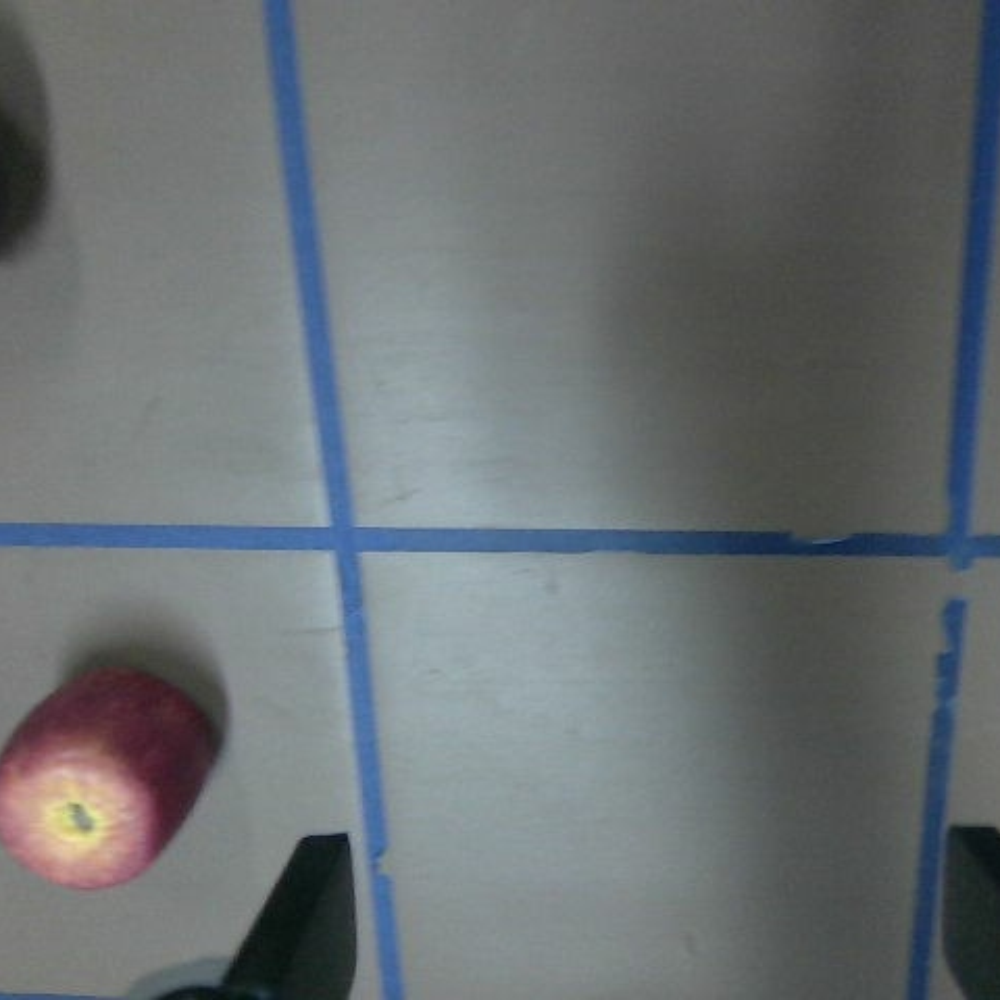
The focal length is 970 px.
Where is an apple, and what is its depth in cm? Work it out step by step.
Pixel: (101, 771)
Edges: (19, 726), (180, 826)
Span in the image = sqrt((180 - 19)**2 + (826 - 726)**2) = 190 px
Real span ~ 7.0 cm
Depth = focal length * real span / span in the image = 970 * 7.0 / 190 = 35.7 cm
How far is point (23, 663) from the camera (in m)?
0.40
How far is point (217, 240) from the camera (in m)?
0.34
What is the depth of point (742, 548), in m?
0.38
